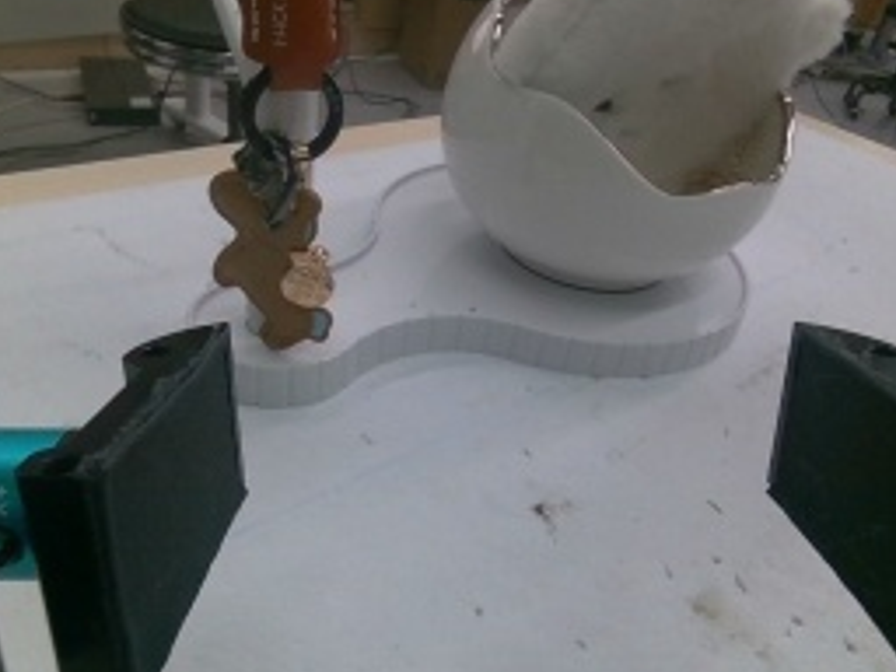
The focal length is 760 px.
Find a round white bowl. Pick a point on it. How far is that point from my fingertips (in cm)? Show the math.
Where the fingertips would meet: at (506, 414), depth ≈ 11.4 cm
Round white bowl: at (558, 197), depth ≈ 26.7 cm
Ahead = object depth − fingertip depth = 26.7 − 11.4 = 15.3 cm
Right of the fingertips ≈ 3.1 cm
Down from the fingertips ≈ -6.6 cm
Total distance = √(ahead² + right² + down²) = √(15.3² + 3.1² + (-6.6)²) = 16.9 cm
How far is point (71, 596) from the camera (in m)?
0.07
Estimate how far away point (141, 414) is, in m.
0.08
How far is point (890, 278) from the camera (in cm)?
40.0
